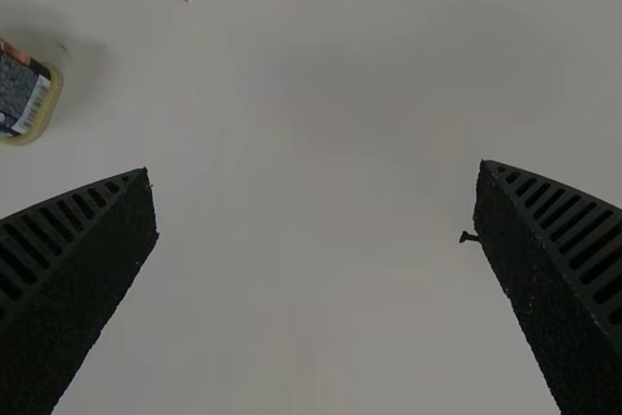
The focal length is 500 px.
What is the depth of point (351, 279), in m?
0.245
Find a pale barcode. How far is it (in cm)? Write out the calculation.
Position in the image: (37, 98)
Endpoints: (18, 132), (46, 79)
Apparent size = sqrt((46 - 18)^2 + (132 - 79)^2) = 60 px
Physical size: about 3.6 cm
Distance from the camera = focal length * physical size / apparent size = 500 * 3.6 / 60 = 30.0 cm
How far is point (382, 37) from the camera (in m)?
0.278
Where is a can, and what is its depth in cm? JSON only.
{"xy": [0, 92], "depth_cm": 27.2}
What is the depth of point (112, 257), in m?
0.103
